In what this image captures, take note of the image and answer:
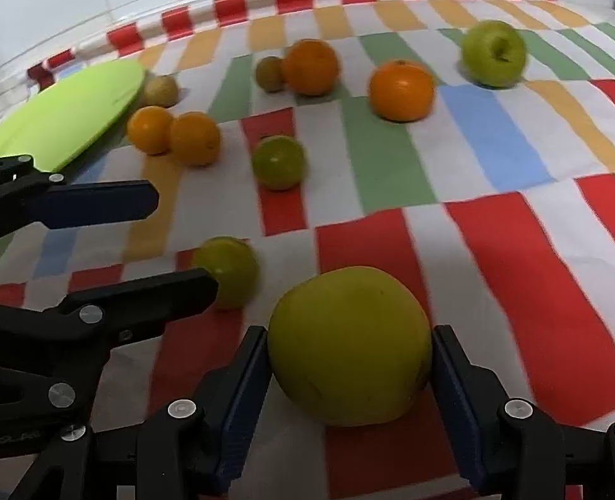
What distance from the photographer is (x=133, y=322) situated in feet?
0.35

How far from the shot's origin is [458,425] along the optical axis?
3.09 inches

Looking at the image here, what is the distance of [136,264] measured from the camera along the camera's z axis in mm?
185

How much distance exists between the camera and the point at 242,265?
0.15m

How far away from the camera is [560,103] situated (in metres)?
0.22

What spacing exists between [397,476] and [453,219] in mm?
115

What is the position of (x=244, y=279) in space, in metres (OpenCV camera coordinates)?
(-0.025, 0.012, 0.152)

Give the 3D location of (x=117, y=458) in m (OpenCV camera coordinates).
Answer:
(-0.041, 0.044, 0.066)

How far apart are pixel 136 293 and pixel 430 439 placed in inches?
4.16

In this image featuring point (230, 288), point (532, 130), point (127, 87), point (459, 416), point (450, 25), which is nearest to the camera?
point (459, 416)

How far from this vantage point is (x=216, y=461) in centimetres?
7.0

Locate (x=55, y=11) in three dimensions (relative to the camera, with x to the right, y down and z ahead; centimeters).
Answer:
(-33.7, -29.5, 35.2)

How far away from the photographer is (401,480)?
109 mm

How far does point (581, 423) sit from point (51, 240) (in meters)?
0.29

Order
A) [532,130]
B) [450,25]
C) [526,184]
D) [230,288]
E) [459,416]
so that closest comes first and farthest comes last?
[459,416] → [230,288] → [526,184] → [532,130] → [450,25]

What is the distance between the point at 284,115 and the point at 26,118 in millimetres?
312

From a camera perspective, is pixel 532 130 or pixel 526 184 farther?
pixel 532 130

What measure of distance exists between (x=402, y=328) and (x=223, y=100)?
239 millimetres

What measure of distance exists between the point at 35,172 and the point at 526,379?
0.21 meters

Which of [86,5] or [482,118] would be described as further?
[86,5]

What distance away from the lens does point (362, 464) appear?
0.377 feet

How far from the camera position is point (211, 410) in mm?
81

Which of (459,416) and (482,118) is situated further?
(482,118)
